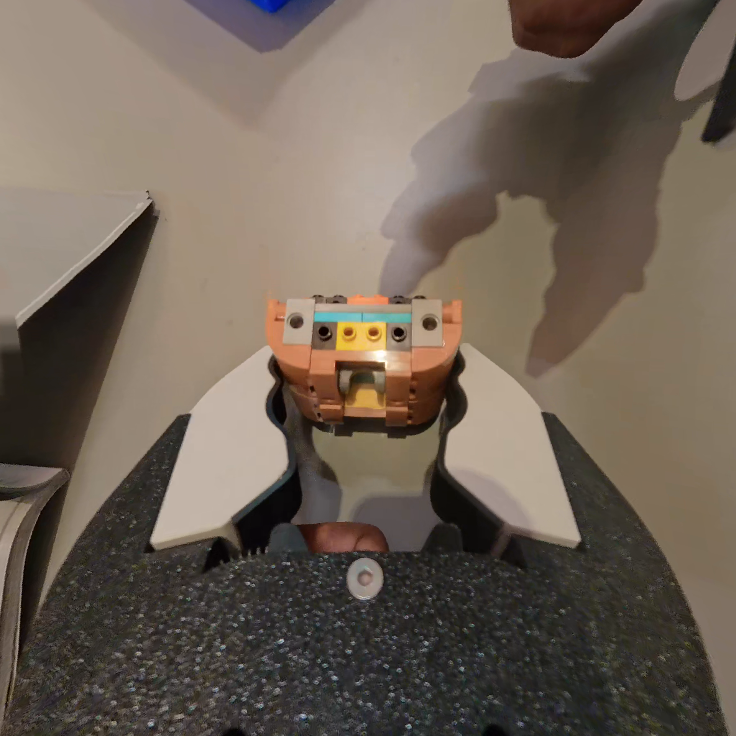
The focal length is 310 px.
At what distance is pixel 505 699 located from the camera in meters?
0.038

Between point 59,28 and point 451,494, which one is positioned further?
point 59,28

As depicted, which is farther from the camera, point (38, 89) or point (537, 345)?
point (38, 89)

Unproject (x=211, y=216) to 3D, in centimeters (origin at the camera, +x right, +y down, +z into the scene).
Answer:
(-8.6, -8.3, 17.0)

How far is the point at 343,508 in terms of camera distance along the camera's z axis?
134 mm

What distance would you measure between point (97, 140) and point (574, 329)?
288mm

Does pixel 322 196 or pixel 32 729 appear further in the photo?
pixel 322 196

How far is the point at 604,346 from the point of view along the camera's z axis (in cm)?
14.1

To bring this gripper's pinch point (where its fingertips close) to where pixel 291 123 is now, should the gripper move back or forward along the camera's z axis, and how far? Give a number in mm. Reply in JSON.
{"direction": "forward", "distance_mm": 35}

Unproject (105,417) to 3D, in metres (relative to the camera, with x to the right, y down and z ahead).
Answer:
(-0.127, 0.024, 0.149)

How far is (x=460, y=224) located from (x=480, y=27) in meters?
0.133

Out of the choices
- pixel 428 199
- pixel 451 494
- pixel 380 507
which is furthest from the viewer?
pixel 428 199

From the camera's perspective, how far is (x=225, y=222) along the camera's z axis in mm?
168

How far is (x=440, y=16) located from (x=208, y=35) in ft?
0.481

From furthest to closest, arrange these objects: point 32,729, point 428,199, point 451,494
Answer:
point 428,199
point 451,494
point 32,729

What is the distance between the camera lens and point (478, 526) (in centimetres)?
6.6

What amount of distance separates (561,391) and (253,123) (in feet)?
0.727

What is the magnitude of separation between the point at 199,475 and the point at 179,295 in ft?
0.408

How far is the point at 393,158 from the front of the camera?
0.556 ft

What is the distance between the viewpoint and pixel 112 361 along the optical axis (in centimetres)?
15.5

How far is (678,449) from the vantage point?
13.0 cm

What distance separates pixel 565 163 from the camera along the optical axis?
0.162 metres

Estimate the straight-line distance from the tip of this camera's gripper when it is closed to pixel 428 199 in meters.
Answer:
0.088

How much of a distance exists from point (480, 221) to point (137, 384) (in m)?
0.190

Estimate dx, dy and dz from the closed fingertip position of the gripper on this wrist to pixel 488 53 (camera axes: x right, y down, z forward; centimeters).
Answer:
(7.1, -17.4, 3.6)

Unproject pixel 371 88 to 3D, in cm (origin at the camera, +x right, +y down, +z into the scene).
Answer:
(0.2, -16.3, 18.0)

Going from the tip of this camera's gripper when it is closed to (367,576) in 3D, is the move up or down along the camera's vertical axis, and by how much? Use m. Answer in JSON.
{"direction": "down", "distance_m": 0.045}
